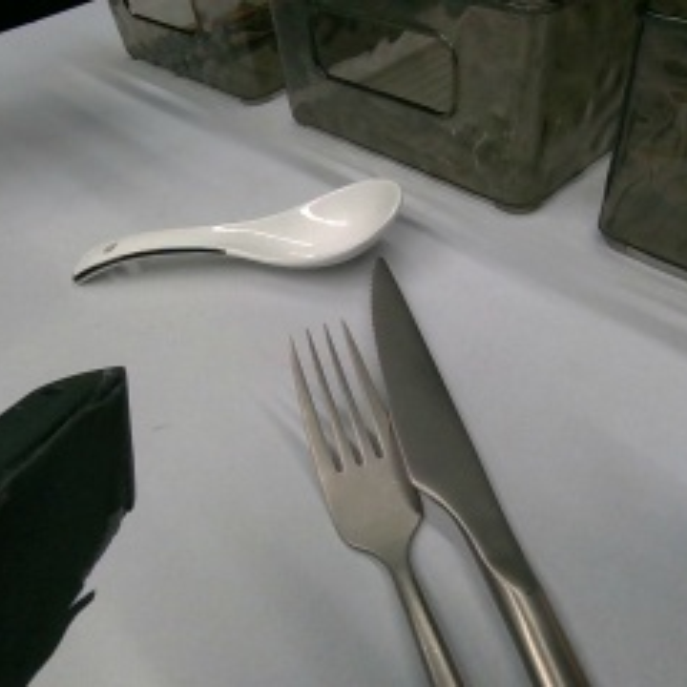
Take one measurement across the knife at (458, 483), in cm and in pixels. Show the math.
Actual span ≈ 1.5 cm
Edge pixels: (430, 497), (482, 473)
Apparent span = √((482 - 430)² + (497 - 473)²) = 57 px
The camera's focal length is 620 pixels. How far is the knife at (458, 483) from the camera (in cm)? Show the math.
Distance from the camera = focal length · actual span / apparent span = 620 · 1.5 / 57 = 16.3 cm
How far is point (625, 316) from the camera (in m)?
0.197
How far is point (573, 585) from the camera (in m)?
0.142
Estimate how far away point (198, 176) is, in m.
0.296
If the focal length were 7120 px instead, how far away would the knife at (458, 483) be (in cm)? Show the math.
Distance from the camera = focal length · actual span / apparent span = 7120 · 1.5 / 57 = 187.4 cm
